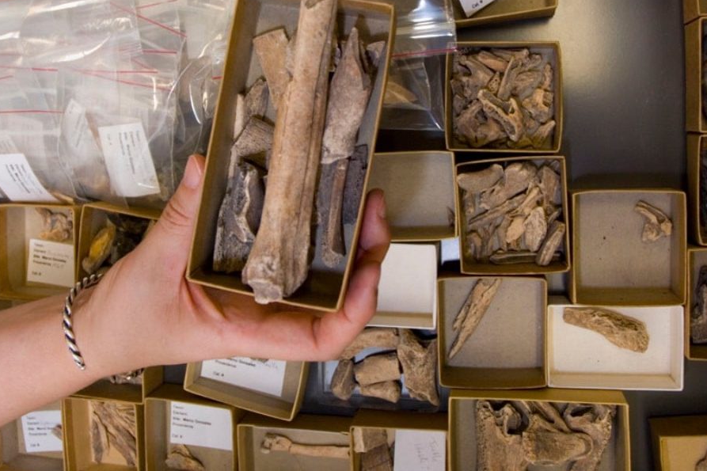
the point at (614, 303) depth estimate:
53.1 centimetres
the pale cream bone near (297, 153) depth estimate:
36.4 centimetres
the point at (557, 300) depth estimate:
55.1 centimetres
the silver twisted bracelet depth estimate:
45.4 centimetres
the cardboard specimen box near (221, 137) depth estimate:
38.0 centimetres
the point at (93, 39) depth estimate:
54.3 centimetres
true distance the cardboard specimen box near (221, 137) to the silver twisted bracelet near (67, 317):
17.2 centimetres
